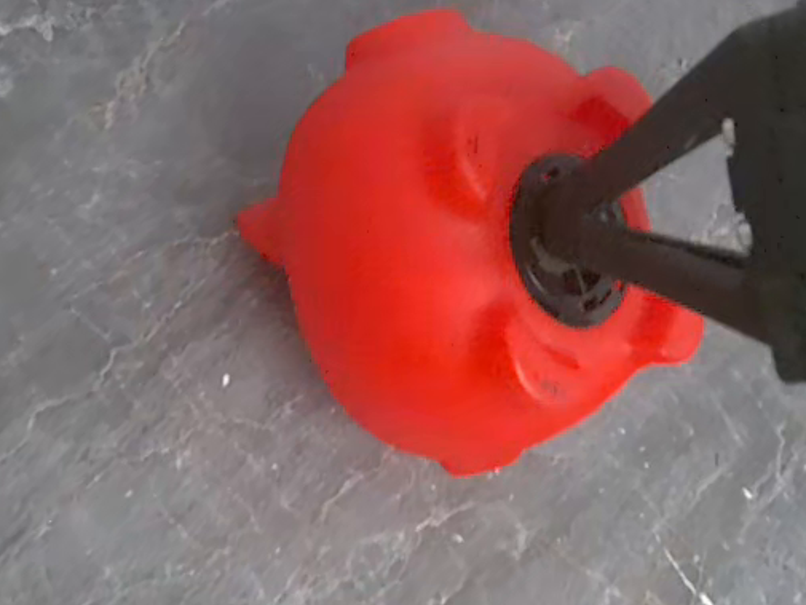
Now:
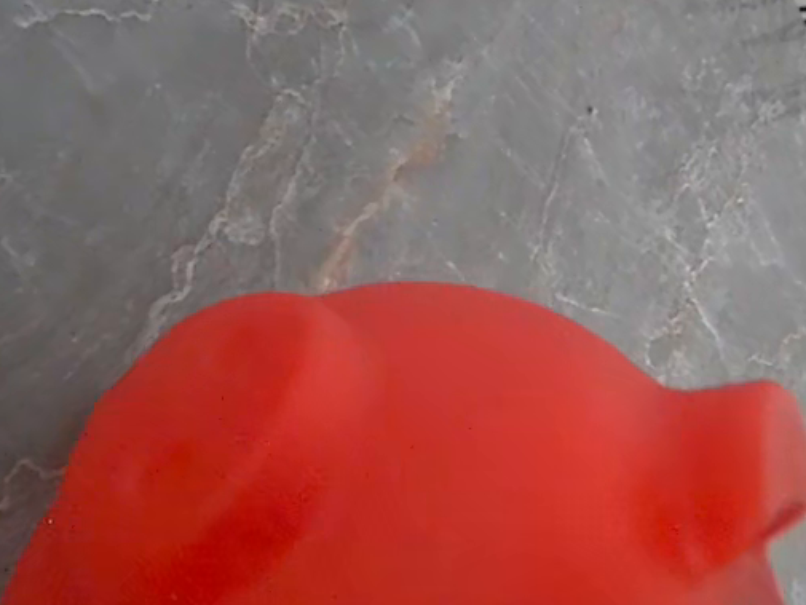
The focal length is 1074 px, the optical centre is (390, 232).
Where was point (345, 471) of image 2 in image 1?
[423, 54]
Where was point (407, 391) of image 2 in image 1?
[453, 37]
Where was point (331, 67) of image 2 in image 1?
[489, 14]
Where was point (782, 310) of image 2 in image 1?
out of view
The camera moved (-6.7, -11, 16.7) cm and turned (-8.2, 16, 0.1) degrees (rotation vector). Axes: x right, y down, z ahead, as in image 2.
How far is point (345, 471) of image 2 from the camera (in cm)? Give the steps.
In image 1: (423, 54)
Lens distortion: small, but non-square pixels can throw off triangulation
Depth by eye ≈ 11.0 cm
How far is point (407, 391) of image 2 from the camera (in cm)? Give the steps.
In image 1: (453, 37)
Lens distortion: small, but non-square pixels can throw off triangulation
Depth by eye ≈ 11.7 cm
